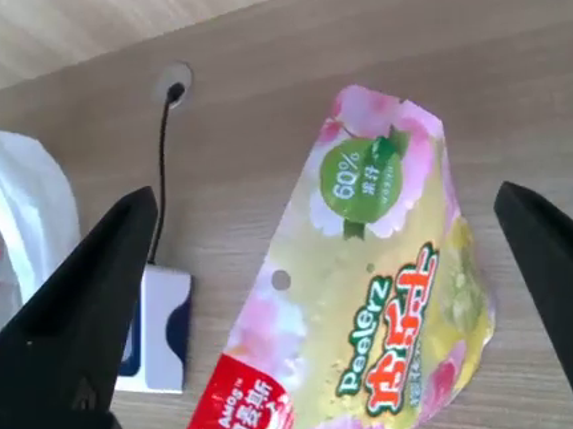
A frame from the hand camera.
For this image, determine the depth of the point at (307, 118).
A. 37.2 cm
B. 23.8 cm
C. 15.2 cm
A.
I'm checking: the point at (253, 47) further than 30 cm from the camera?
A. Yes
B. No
A.
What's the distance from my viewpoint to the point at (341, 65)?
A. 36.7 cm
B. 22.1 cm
A.
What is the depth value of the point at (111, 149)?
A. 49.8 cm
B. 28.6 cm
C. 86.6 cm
A.
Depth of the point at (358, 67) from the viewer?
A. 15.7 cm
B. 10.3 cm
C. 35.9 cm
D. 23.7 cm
C.
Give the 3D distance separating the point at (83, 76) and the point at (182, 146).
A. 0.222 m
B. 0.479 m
A.
